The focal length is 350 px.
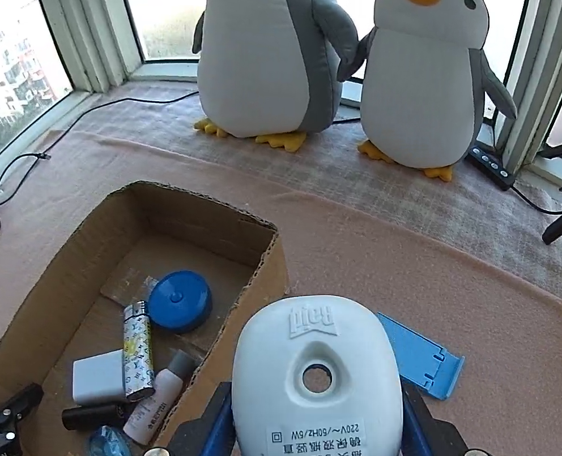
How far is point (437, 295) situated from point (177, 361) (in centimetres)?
19.9

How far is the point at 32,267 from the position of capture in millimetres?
328

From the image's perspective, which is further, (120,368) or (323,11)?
(323,11)

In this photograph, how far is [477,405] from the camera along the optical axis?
18.7 cm

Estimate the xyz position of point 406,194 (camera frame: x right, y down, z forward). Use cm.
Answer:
(12.0, -3.5, 32.4)

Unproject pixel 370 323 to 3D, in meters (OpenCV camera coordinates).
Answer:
(0.026, 0.027, 0.096)

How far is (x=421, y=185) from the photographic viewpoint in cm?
33.2

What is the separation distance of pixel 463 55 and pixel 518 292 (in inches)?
8.22

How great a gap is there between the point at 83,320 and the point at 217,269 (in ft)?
0.438

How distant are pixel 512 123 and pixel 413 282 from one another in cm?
22.9

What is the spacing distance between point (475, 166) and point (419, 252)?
15.7 centimetres

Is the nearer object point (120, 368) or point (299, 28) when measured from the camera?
point (120, 368)

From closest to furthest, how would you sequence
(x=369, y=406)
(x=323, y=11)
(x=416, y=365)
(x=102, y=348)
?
1. (x=369, y=406)
2. (x=416, y=365)
3. (x=102, y=348)
4. (x=323, y=11)

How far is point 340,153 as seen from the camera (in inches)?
14.81

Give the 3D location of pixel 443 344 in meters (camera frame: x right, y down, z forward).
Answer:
(0.117, 0.081, 0.221)

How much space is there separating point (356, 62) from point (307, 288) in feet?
0.763

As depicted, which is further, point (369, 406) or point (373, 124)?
point (373, 124)

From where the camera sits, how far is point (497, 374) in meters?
0.198

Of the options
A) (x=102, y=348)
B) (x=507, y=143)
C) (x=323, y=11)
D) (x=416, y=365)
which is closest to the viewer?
(x=416, y=365)

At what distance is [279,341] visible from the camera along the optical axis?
9.2 centimetres

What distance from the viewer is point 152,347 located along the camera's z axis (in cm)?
24.0

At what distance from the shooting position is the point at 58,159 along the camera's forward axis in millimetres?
473

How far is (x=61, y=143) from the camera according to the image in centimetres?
50.7
